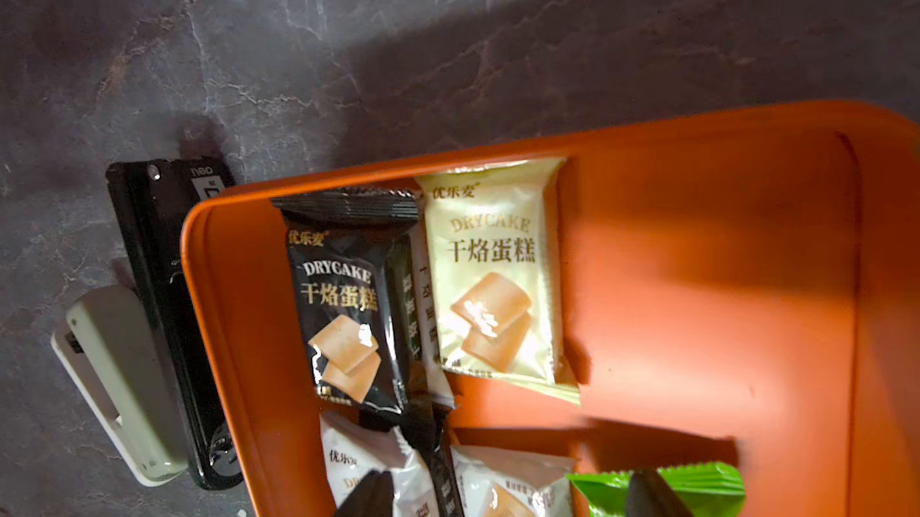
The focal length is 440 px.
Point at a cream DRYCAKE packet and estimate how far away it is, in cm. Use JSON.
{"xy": [488, 208], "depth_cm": 13.6}
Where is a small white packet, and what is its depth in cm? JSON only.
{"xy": [514, 486], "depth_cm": 15.6}
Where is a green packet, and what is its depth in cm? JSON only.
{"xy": [708, 486], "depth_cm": 13.8}
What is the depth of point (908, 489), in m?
0.09
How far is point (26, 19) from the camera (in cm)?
23.0
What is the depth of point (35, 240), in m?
0.28
